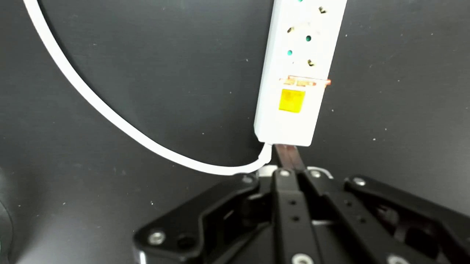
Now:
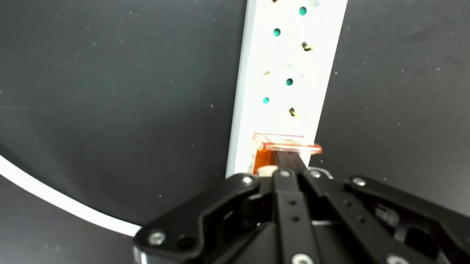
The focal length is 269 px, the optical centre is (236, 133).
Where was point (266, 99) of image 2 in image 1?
[290, 51]
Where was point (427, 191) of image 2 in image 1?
[424, 142]
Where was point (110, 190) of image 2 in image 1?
[166, 126]
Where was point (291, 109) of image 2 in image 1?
[309, 60]
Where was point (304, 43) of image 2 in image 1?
[320, 7]
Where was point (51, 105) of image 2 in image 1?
[129, 56]
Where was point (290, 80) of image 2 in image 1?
[309, 37]
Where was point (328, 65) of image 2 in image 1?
[339, 24]
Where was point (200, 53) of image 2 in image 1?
[240, 17]
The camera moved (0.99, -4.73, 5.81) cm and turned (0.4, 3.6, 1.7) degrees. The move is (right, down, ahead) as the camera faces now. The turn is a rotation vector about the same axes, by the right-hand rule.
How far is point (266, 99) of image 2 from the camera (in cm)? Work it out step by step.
In image 1: (290, 51)
Lens distortion: small
Corrected for the turn = (290, 51) rotated by (-0.4, -3.6, -1.7) degrees = (270, 53)
Disparity in y = 53 - 99 = -46 px
Pixels from centre = 53 - 133 = -80 px
Depth = (focal length × move down - pixels from centre × move ahead) / disparity = (269 × (-4.73) - (-80) × 5.81) / (-46) = (-1272.37 - (-464.8)) / (-46) = -807.57 / (-46) = 17.6 cm
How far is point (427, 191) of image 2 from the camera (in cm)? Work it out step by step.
In image 1: (424, 142)
Lens distortion: small
Corrected for the turn = (424, 142) rotated by (-0.4, -3.6, -1.7) degrees = (400, 138)
Disparity in y = 138 - 191 = -53 px
Pixels from centre = 138 - 133 = 5 px
Depth = (focal length × move down - pixels from centre × move ahead) / disparity = (269 × (-4.73) - 5 × 5.81) / (-53) = (-1272.37 - 29.05) / (-53) = -1301.42 / (-53) = 24.6 cm
